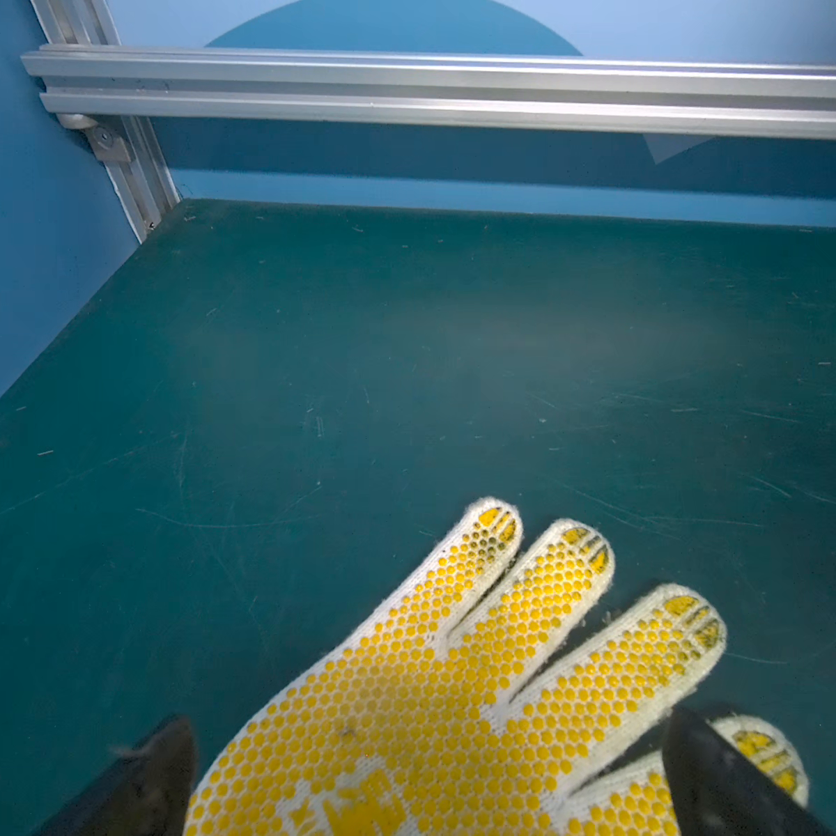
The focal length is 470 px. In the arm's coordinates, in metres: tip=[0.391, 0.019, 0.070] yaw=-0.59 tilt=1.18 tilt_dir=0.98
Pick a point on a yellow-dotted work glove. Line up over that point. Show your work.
Yellow-dotted work glove: pixel (419, 736)
Going straight down, the gripper lands at: (427, 775)
Gap right in the image ≈ -0.003 m
Gap up in the image ≈ 0.010 m
Image right, in the arm's axes = (cos(yaw), sin(yaw)) = (cos(-0.59), sin(-0.59)) = (0.831, -0.556)
Image up, in the arm's axes = (-sin(yaw), cos(yaw)) = (0.556, 0.831)
Move = gap right × image right + gap up × image up = -0.003 × (0.831, -0.556) + 0.010 × (0.556, 0.831) = (0.003, 0.010) m
New position = tip + move = (0.391, 0.019) + (0.003, 0.010) = (0.394, 0.029) m
Distance to move = √(0.003² + 0.010²) = 0.010 m
Lined up to begin with (within 0.02 m)? 0.010 < 0.02, so yes
